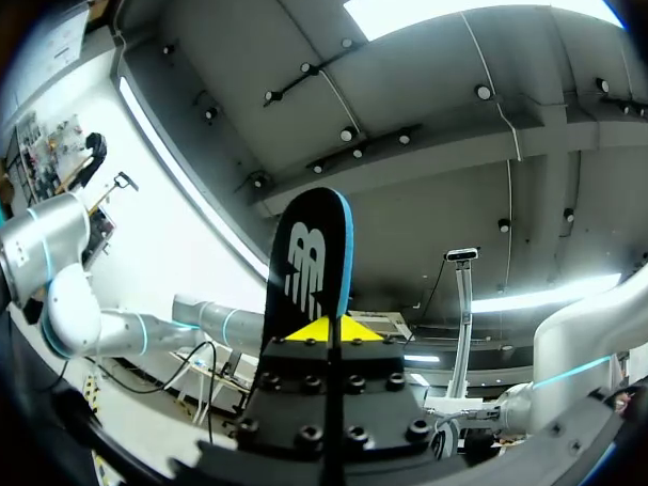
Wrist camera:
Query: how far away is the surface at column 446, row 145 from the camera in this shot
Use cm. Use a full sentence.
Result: In this image, the depth of the surface at column 446, row 145 is roughly 148.4 centimetres.
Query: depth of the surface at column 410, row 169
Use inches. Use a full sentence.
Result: From the lens, the surface at column 410, row 169 is about 70.3 inches away.
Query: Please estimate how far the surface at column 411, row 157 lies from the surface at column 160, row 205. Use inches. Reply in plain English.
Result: Straight-line distance, the surface at column 411, row 157 to the surface at column 160, row 205: 117.4 inches.
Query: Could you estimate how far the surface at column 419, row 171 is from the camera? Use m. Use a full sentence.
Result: From the lens, the surface at column 419, row 171 is about 1.764 metres away.
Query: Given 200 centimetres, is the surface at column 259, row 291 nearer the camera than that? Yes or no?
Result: no
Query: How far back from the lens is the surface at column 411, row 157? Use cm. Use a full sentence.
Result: From the viewpoint of this photo, the surface at column 411, row 157 is 170.1 centimetres away.
